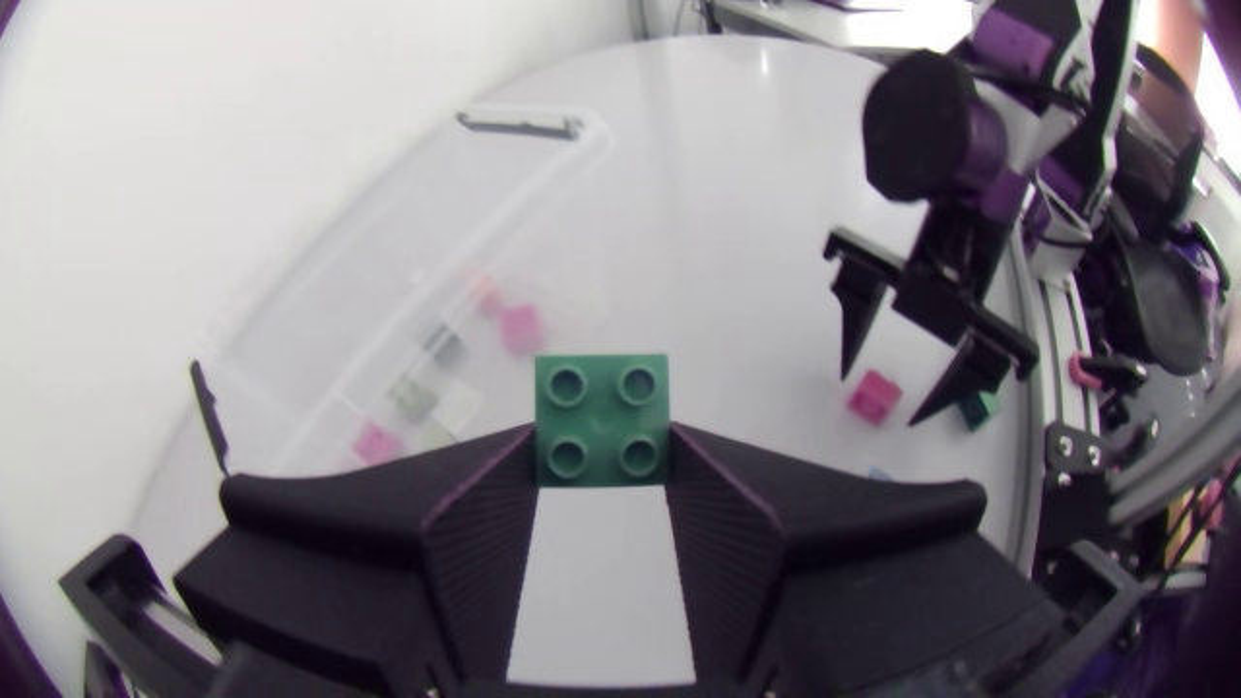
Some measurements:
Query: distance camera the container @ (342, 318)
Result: 30.7 centimetres
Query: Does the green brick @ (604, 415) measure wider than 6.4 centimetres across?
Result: no
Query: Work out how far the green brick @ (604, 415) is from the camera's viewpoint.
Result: 9.4 centimetres
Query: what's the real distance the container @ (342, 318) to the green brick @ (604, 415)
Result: 29.8 centimetres
